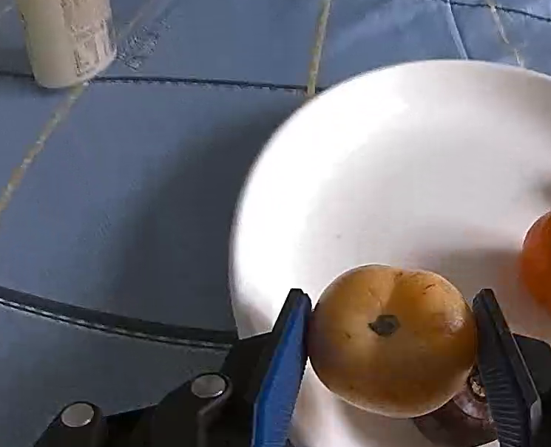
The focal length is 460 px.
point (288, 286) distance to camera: 16 cm.
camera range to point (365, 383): 11 cm.
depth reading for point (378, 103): 22 cm.
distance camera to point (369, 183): 21 cm.
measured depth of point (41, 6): 23 cm.
